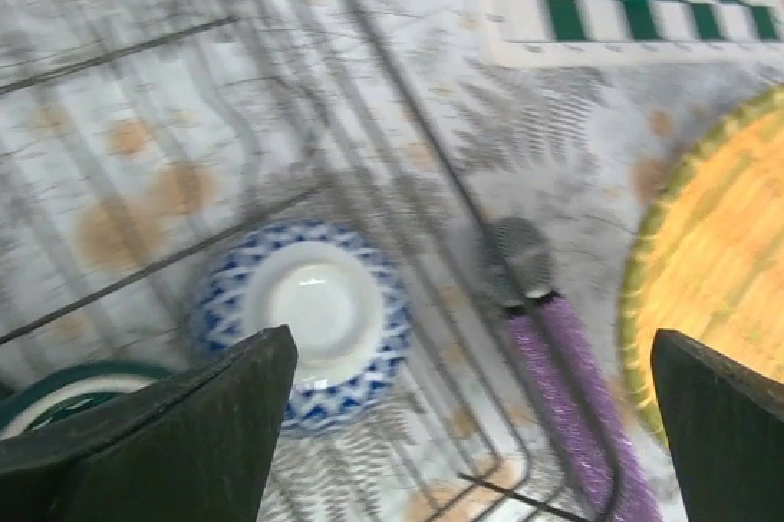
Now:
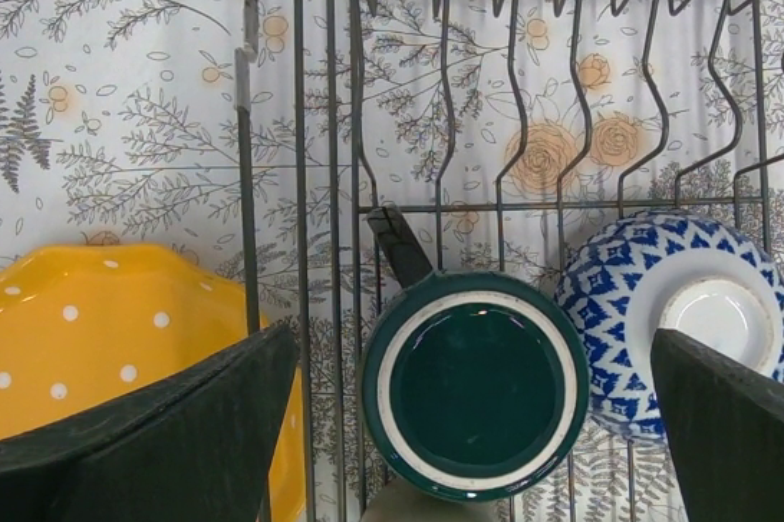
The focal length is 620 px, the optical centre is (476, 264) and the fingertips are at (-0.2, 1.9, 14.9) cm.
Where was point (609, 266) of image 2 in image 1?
[207, 303]
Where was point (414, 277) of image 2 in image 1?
out of view
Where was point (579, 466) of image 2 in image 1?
[298, 481]
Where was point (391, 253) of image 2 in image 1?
out of view
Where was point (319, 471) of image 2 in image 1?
out of view
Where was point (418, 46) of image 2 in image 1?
out of view
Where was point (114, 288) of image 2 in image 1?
out of view
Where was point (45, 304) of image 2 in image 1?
out of view
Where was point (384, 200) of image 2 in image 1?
out of view
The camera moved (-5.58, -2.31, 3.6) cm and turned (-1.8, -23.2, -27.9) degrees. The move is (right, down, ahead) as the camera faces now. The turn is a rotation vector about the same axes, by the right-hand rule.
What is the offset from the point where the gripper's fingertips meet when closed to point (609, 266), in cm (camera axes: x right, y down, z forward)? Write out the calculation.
Same point in image 1: (207, 303)
Lens distortion: small
With the camera's turn undone = (207, 303) rotated by (1.8, 23.2, 27.9) degrees = (480, 219)
Shift in x = 480 − 609 = -129 px
Pixels from centre = 480 − 476 = 4 px
Depth = (focal length × move right − pixels from centre × move ahead) ÷ shift = (620 × (-5.58) − 4 × 3.6) ÷ (-129) = (-3459.6 − 14.4) ÷ (-129) = -3474 ÷ (-129) = 26.9 cm
Right of the camera = (x − centre x) × depth ÷ focal length = (609 − 476) × 26.9 ÷ 620 = 5.8 cm
Down from the camera = (y − centre y) × depth ÷ focal length = (266 − 264) × 26.9 ÷ 620 = 0.1 cm
From the fingertips = (right, down, depth) − fingertips = (5.8, 0.1, 26.9) − (-0.2, 1.9, 14.9) = (6.0, -1.8, 12.0) cm
Would closing now pinch that exact spot? no
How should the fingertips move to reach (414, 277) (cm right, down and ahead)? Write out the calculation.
Same point in image 1: out of view, so can't triangulate
Estimated depth ≈ 22.2 cm
Right of the camera = (x − centre x) × depth ÷ focal length = (414 − 476) × 22.2 ÷ 620 = -2.2 cm
Down from the camera = (y − centre y) × depth ÷ focal length = (277 − 264) × 22.2 ÷ 620 = 0.5 cm
From the fingertips = (right, down, depth) − fingertips = (-2.2, 0.5, 22.2) − (-0.2, 1.9, 14.9) = (-2.0, -1.4, 7.3) cm
Would closing now pinch that exact spot? no
